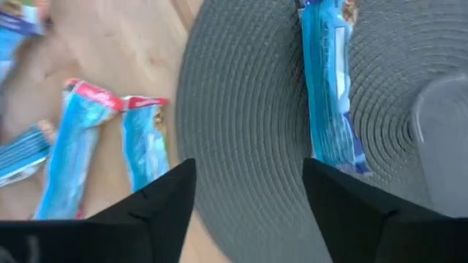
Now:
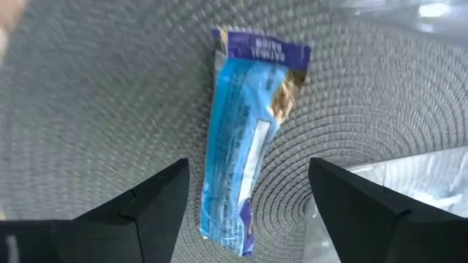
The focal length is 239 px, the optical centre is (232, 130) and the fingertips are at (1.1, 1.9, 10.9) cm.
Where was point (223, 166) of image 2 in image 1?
[319, 74]
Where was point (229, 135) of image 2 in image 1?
[318, 46]
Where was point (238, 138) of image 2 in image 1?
[324, 46]
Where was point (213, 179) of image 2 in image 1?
[315, 89]
